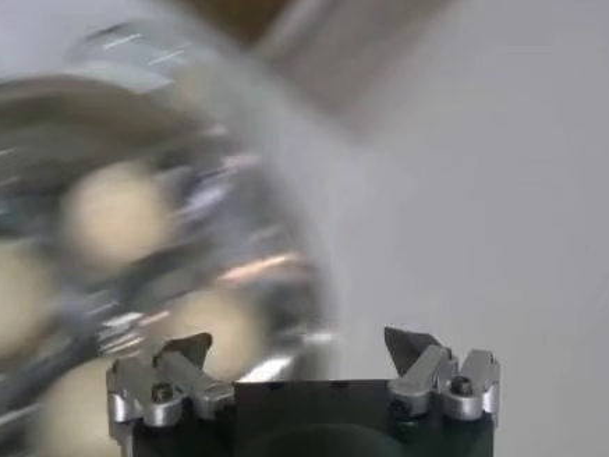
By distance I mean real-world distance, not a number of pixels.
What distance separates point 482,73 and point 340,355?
17.11 inches

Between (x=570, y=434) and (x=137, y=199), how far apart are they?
1.467 ft

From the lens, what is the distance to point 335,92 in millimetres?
852

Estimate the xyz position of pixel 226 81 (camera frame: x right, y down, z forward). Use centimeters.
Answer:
(-12.8, -24.0, 75.3)

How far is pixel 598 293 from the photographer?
0.47 metres

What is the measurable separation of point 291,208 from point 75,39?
0.38 m

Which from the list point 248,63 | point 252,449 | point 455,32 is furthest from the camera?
point 248,63

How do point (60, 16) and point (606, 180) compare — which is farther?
point (60, 16)

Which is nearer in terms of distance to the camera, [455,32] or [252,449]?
[252,449]

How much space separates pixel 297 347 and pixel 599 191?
0.38 metres

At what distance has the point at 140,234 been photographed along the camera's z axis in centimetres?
32.6

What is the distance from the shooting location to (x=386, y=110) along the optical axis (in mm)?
776

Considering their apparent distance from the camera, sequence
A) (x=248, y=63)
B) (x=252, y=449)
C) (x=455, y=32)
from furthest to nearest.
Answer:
(x=248, y=63) → (x=455, y=32) → (x=252, y=449)

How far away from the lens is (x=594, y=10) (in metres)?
0.55

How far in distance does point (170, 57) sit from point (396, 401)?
67.4 cm

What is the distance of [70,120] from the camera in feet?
1.06

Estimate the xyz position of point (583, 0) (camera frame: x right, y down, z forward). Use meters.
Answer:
(0.336, -0.274, 0.570)

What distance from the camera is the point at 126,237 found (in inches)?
12.67

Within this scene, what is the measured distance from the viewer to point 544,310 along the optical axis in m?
0.49

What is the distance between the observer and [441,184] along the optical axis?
0.63 meters

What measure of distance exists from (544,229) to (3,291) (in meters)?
0.52

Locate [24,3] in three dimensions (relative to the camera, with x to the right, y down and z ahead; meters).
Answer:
(-0.362, -0.291, 0.583)
